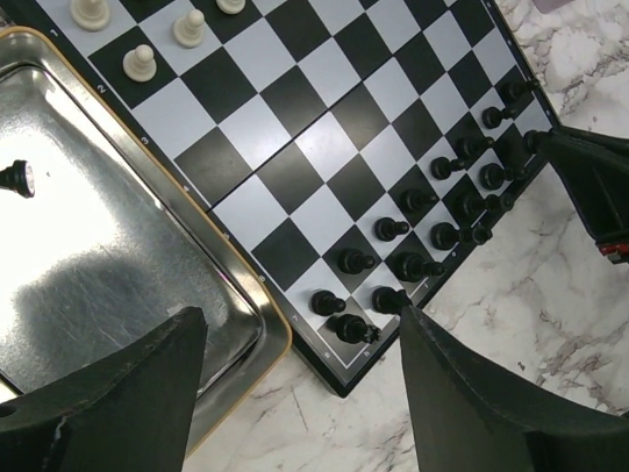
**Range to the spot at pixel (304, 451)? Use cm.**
31.4 centimetres

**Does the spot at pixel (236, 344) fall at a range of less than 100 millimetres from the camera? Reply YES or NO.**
NO

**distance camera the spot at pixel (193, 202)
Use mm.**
239 millimetres

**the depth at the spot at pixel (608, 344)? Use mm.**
450 millimetres

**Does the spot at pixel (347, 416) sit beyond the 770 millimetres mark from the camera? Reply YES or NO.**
NO

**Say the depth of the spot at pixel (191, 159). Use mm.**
273 millimetres

